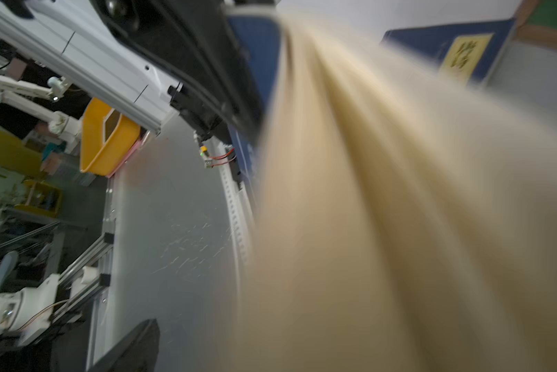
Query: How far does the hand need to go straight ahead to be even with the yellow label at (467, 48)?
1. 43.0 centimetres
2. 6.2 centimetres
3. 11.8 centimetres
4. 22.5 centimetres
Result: 4. 22.5 centimetres
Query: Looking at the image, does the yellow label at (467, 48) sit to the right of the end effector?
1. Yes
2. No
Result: 1. Yes
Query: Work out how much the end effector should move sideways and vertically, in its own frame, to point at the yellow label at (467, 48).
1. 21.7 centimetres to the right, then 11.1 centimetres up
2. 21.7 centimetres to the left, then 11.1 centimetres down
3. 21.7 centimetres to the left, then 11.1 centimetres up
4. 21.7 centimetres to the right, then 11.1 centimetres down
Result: 1. 21.7 centimetres to the right, then 11.1 centimetres up
